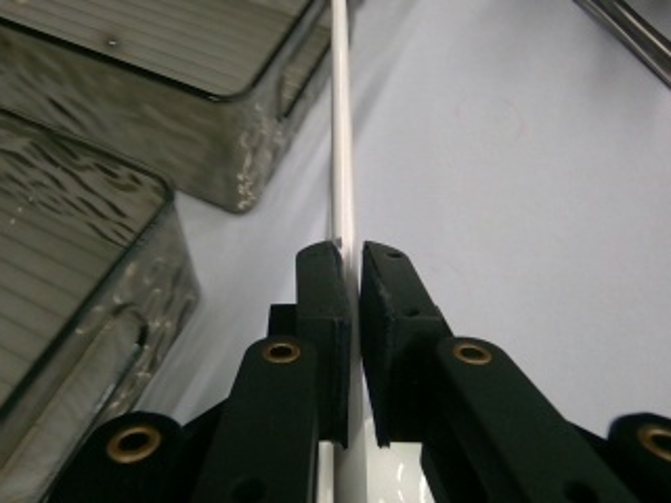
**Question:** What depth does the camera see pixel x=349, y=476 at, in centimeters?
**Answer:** approximately 9 centimeters

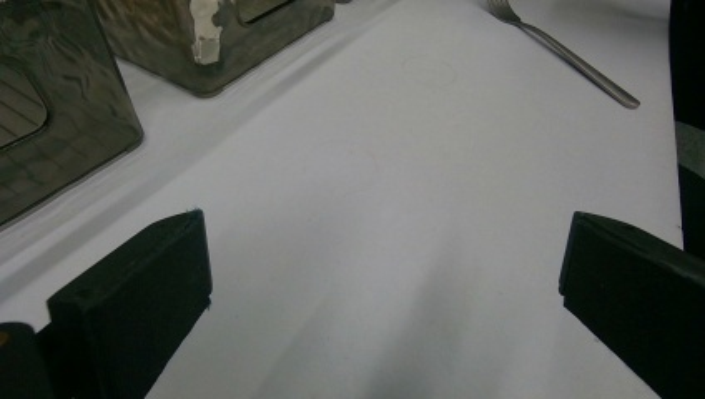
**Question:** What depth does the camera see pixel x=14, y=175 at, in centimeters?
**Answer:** approximately 14 centimeters

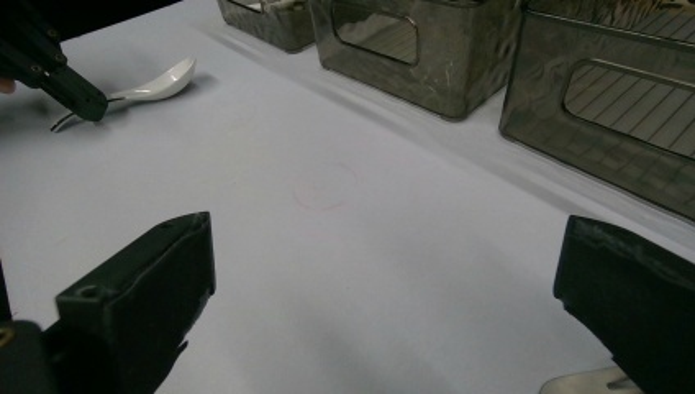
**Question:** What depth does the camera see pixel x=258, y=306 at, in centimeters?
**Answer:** approximately 17 centimeters

